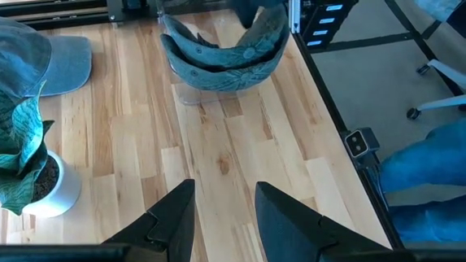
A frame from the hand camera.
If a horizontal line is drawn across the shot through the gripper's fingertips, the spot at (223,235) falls below it.
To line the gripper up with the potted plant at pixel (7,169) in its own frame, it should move 25.8 cm left and 7.9 cm down.
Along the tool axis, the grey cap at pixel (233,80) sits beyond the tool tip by 29.6 cm.
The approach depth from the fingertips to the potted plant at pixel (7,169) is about 19.6 cm.
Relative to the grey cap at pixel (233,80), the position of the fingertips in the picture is lower.
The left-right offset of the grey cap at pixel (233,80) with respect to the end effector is 2.7 cm right.
